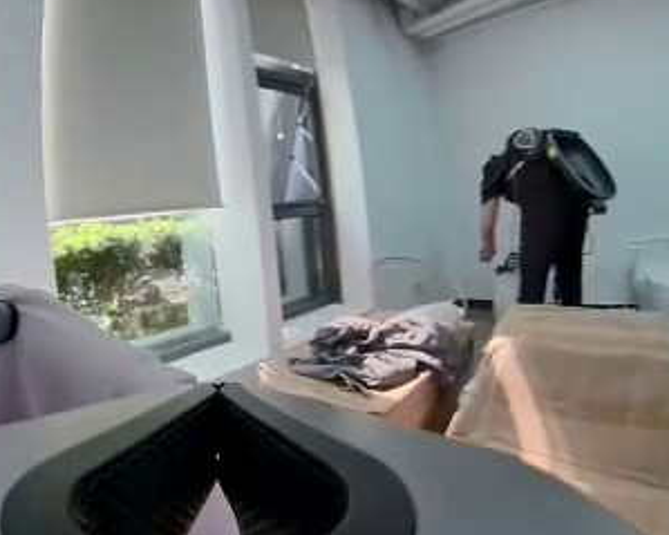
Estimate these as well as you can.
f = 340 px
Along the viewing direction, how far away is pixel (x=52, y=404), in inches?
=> Around 4.9 inches.
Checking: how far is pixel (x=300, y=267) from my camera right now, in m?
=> Around 2.301 meters.
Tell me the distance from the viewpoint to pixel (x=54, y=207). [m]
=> Around 0.879 meters.
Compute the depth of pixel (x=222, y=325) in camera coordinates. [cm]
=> Around 167.2 centimeters.
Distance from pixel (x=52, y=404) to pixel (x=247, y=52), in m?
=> Around 1.583 meters.
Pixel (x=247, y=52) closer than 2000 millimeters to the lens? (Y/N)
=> Y.
